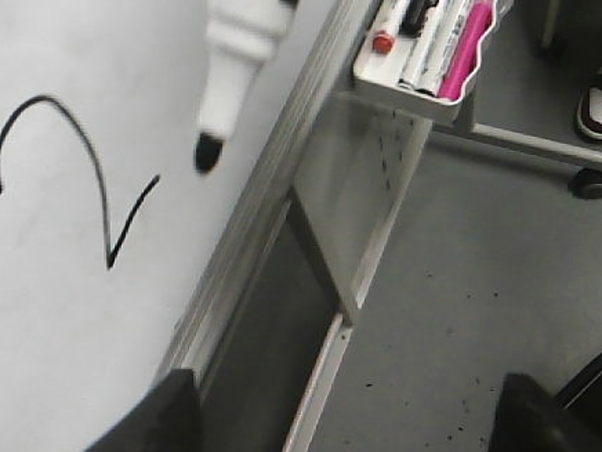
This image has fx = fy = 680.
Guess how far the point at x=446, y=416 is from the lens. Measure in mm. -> 1059 millimetres.
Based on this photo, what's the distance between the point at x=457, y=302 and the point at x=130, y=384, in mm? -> 921 millimetres.
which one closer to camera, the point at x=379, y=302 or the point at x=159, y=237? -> The point at x=159, y=237.
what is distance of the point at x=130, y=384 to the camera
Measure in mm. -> 278 millimetres.
